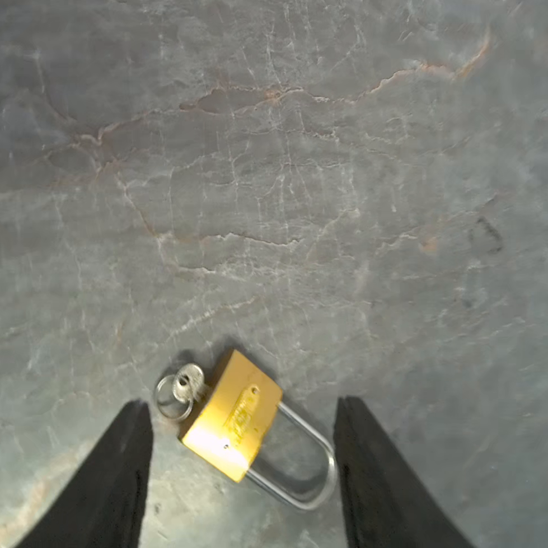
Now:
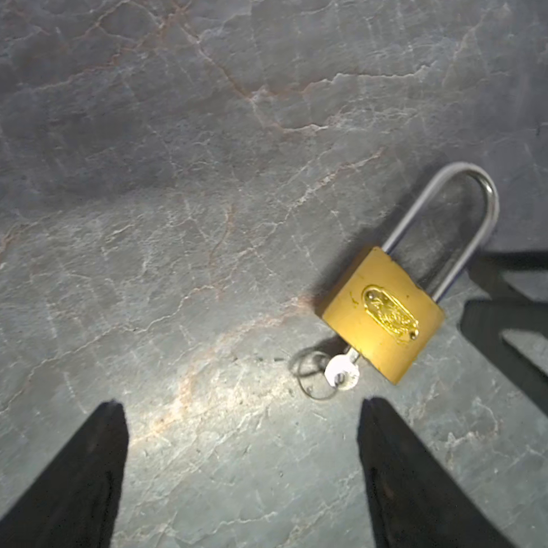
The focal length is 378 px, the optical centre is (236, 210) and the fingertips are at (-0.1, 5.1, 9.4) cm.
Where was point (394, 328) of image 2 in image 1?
[243, 430]
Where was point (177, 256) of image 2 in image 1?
[62, 360]
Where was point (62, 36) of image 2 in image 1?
[13, 160]
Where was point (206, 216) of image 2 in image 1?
[98, 328]
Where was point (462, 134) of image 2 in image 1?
[316, 296]
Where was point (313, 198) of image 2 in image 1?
[193, 328]
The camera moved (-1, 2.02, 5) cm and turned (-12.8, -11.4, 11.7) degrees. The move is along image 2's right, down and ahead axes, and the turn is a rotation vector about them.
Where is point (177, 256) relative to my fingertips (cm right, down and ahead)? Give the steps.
Same point in image 1: (62, 360)
Lens distortion: small, but non-square pixels can throw off triangulation
Depth ≈ 18.3 cm
Right of the camera = (x - centre x) * depth / focal length = (177 - 236) * 18.3 / 378 = -2.9 cm
Down from the camera = (y - centre y) * depth / focal length = (256 - 210) * 18.3 / 378 = 2.2 cm
Offset = (right, down, depth) - fingertips = (-2.9, 2.2, 18.3) - (-0.1, 5.1, 9.4) = (-2.8, -2.9, 8.9) cm
Is that point where the fingertips would close? no
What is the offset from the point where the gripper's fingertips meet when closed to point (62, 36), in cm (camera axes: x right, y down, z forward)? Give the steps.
Same point in image 1: (13, 160)
Lens distortion: small, but non-square pixels can throw off triangulation
Depth ≈ 16.7 cm
Right of the camera ≈ -7.7 cm
Down from the camera ≈ -7.2 cm
Offset = (right, down, depth) - fingertips = (-7.7, -7.2, 16.7) - (-0.1, 5.1, 9.4) = (-7.6, -12.3, 7.3) cm
Is that point where the fingertips would close? no
